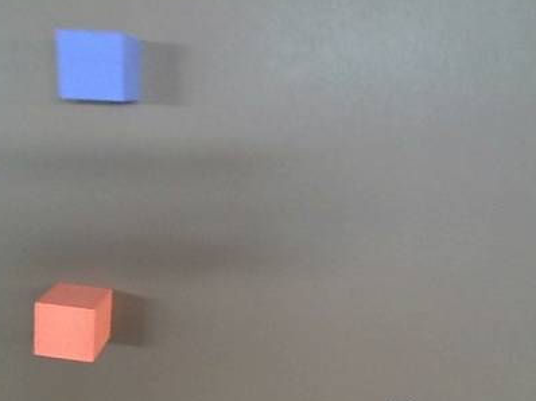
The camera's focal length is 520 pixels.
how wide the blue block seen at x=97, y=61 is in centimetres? Approximately 7.8 cm.
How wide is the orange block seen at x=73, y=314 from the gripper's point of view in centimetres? Approximately 7.9 cm.
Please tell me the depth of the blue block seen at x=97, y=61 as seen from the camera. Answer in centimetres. Approximately 46.6 cm.
